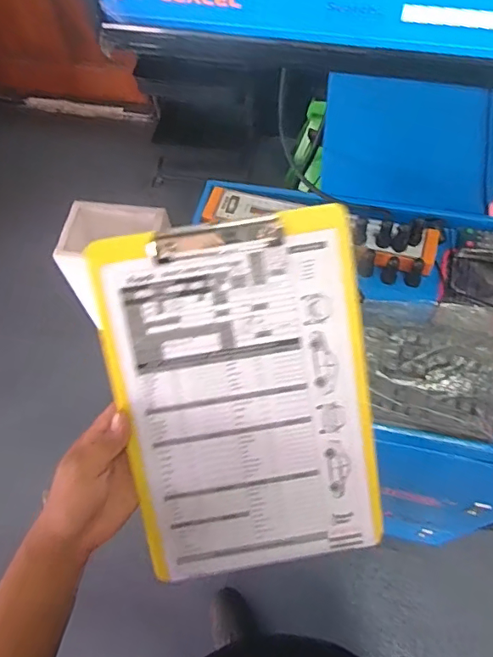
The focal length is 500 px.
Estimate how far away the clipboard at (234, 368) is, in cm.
47.8
